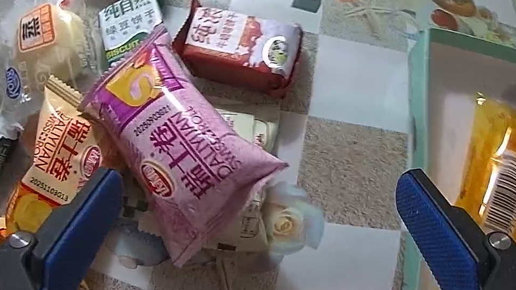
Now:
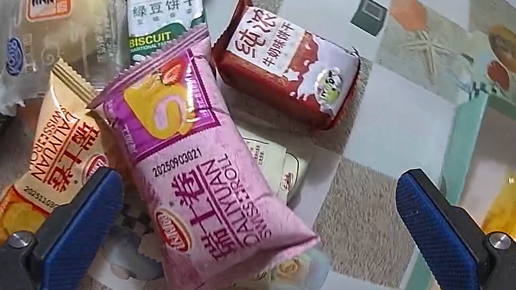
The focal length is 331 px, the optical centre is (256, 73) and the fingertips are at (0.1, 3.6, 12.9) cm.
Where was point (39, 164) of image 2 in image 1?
[41, 156]
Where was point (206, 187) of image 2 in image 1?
[178, 133]
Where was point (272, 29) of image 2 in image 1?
[220, 20]
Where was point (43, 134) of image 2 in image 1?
[42, 132]
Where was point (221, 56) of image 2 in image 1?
[182, 49]
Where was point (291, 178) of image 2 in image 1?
[262, 137]
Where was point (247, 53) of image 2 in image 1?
[202, 42]
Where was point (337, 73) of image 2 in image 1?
[281, 40]
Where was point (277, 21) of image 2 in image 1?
[223, 14]
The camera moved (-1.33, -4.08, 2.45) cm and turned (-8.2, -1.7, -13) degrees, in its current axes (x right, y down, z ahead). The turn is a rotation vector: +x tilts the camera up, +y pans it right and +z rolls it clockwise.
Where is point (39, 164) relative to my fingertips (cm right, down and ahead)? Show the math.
In image 1: (41, 156)
Lens distortion: too large to triangulate
Depth ≈ 11.4 cm
Right of the camera ≈ -9.2 cm
Down from the camera ≈ 3.9 cm
Offset = (right, down, depth) − fingertips = (-9.2, 3.9, 11.4) − (0.1, 3.6, 12.9) = (-9.3, 0.3, -1.5) cm
Would the fingertips close on that exact spot? no
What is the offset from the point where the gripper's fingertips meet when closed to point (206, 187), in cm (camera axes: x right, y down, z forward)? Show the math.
In image 1: (178, 133)
Lens distortion: small
With the camera's turn undone = (178, 133) rotated by (8.2, 1.7, 13) degrees = (183, 68)
Parallax in y = 68 − 187 = -119 px
Pixels from centre = 68 − 73 = -5 px
Depth = (focal length × move down − pixels from centre × move ahead) / parallax = (331 × (-4.08) − (-5) × 2.45) / (-119) = (-1350.48 − (-12.25)) / (-119) = -1338.23 / (-119) = 11.2 cm
Right of the camera ≈ -1.8 cm
Down from the camera ≈ 4.1 cm
Offset = (right, down, depth) − fingertips = (-1.8, 4.1, 11.2) − (0.1, 3.6, 12.9) = (-1.9, 0.5, -1.7) cm
Would the fingertips close on that exact spot? yes
